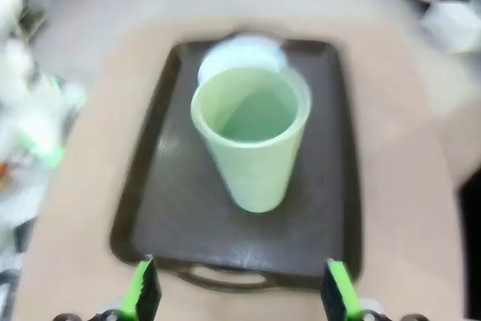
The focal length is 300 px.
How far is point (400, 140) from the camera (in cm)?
37.5
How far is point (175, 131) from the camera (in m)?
0.408
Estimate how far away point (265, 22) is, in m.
0.506
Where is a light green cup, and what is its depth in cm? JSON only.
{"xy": [250, 112], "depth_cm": 28.6}
